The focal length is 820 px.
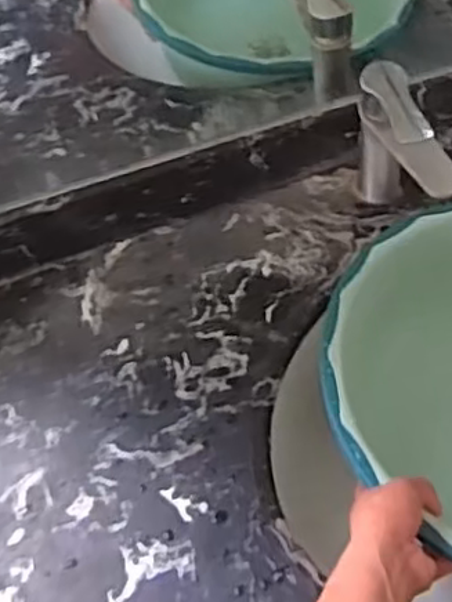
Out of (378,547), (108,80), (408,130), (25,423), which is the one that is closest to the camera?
(378,547)

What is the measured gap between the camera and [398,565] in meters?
0.571

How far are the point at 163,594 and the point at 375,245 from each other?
13.81 inches

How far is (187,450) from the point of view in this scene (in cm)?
72.5

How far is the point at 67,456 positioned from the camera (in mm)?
734

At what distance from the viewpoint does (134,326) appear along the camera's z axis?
79.2 centimetres

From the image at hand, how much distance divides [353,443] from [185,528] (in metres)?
0.146

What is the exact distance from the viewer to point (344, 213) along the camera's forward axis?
0.848 meters

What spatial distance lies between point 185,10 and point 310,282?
1.757 ft

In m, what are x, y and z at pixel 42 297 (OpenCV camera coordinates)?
(-0.172, -0.008, 0.820)

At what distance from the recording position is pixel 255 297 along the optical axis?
797 millimetres

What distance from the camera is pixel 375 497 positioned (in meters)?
0.620

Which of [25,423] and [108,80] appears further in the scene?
[108,80]

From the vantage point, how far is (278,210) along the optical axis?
0.856m

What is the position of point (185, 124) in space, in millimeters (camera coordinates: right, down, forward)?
(-46, -201, 927)

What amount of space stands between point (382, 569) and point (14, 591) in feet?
0.949

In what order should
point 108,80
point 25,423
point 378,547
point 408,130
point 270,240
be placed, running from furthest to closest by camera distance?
point 108,80 → point 270,240 → point 25,423 → point 408,130 → point 378,547

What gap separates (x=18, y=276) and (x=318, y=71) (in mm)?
367

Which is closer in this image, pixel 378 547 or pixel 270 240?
pixel 378 547

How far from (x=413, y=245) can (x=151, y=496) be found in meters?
0.328

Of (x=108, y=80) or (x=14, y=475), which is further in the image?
(x=108, y=80)

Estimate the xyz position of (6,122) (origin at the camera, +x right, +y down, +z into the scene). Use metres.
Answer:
(-0.249, -0.206, 0.954)

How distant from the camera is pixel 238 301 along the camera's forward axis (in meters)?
0.796
